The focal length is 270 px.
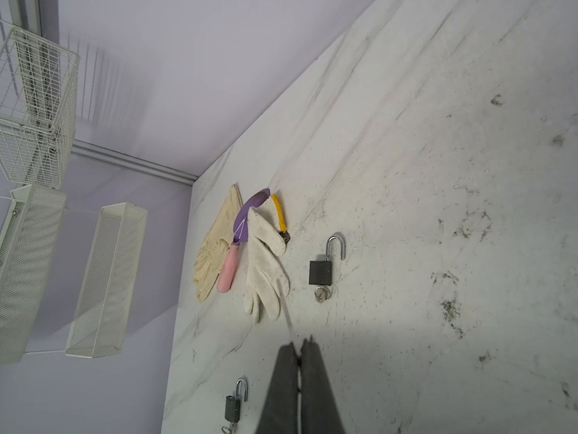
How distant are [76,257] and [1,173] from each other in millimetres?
246

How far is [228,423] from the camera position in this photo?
0.461m

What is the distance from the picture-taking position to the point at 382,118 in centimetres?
31.0

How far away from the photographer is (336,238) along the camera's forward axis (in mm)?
332

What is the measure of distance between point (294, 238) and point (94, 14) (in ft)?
1.491

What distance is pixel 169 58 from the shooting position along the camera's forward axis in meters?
0.488

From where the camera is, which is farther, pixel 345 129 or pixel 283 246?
pixel 283 246

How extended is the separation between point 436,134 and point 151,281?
81.8 centimetres

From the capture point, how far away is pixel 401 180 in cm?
27.5

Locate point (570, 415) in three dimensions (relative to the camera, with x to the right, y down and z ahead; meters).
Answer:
(0.168, 0.111, 0.159)

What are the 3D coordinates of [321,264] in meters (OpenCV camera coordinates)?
(0.041, 0.055, 0.335)

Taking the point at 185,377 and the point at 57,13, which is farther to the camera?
the point at 185,377

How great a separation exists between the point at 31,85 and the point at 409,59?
679mm

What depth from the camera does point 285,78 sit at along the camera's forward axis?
1.694ft

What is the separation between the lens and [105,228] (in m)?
0.745

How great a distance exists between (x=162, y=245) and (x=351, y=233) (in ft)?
2.314

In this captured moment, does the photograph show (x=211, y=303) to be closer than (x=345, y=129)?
No

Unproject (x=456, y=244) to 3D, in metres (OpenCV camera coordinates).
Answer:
(0.143, 0.022, 0.223)

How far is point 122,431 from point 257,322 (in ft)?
1.833

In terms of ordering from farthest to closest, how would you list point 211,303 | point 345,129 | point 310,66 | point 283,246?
point 211,303 > point 310,66 > point 283,246 > point 345,129

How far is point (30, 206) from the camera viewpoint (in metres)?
0.567

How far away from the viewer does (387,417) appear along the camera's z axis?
0.812 ft

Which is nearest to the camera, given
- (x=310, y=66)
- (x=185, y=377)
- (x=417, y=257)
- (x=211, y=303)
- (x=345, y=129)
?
(x=417, y=257)
